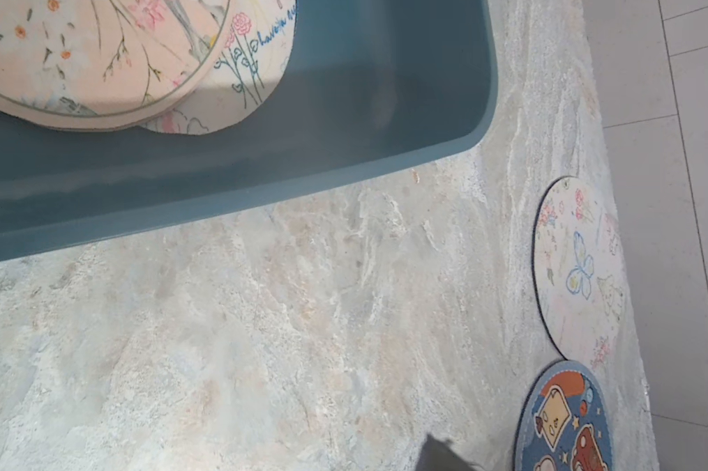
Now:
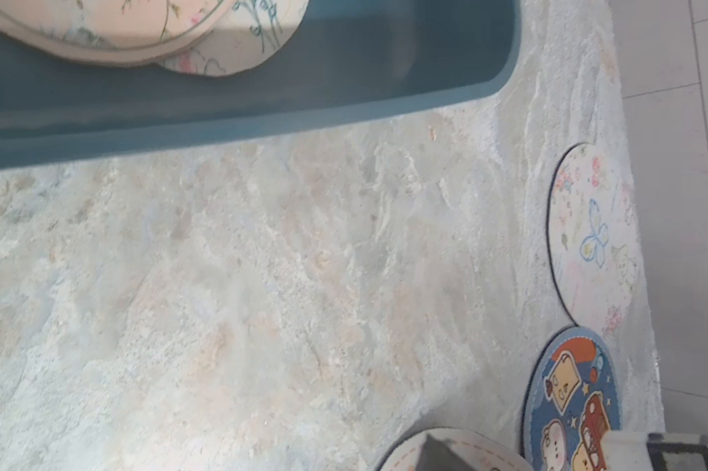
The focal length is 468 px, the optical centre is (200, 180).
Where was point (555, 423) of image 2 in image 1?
[547, 459]
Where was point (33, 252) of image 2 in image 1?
[15, 321]
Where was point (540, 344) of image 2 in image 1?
[529, 380]
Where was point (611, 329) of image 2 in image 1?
[599, 360]
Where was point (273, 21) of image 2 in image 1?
[254, 78]
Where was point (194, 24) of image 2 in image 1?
[176, 87]
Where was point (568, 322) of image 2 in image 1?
[556, 357]
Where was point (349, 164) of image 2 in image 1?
[333, 212]
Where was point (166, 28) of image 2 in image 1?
[148, 92]
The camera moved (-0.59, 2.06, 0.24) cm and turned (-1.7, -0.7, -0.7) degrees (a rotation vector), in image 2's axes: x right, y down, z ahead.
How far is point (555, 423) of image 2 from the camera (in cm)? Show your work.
In image 1: (547, 459)
Lens distortion: small, but non-square pixels can throw off triangulation
Depth by eye ≈ 39.7 cm
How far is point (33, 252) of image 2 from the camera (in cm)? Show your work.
In image 1: (15, 321)
Lens distortion: small, but non-square pixels can throw off triangulation
Depth by eye ≈ 20.1 cm
